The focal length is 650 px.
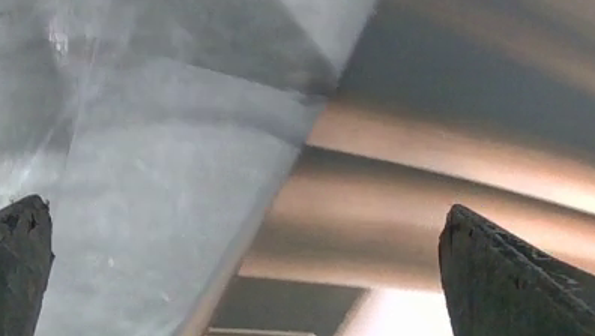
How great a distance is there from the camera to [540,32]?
0.589ft

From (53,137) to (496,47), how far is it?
0.121 meters

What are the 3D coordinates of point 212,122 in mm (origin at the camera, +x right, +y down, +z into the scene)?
(-23, -12, 172)

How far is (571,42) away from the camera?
0.603 ft

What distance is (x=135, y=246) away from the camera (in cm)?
18.8

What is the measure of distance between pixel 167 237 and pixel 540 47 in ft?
0.390

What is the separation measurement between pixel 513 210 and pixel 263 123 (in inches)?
3.66

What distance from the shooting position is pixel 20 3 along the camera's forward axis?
143mm

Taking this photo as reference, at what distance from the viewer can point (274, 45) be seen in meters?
0.164

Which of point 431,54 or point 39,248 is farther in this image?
point 431,54

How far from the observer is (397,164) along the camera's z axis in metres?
0.193

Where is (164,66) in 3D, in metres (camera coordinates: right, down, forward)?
(-0.033, -0.025, 0.160)

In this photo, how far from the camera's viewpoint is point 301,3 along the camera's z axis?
0.523 ft

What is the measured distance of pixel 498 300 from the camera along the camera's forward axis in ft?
0.376

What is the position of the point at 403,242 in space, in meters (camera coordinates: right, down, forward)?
(0.034, 0.024, 0.210)

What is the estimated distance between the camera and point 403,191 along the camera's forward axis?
7.82 inches

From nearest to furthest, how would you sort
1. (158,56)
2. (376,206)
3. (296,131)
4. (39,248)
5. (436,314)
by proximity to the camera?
(39,248) → (158,56) → (296,131) → (376,206) → (436,314)

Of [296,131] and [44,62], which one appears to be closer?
[44,62]

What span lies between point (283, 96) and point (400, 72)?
0.033m

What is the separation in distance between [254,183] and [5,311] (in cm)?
8.1

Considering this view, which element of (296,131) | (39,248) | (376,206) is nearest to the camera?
(39,248)

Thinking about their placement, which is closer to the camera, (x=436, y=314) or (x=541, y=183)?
(x=541, y=183)

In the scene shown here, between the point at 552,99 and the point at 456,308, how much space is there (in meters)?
0.084
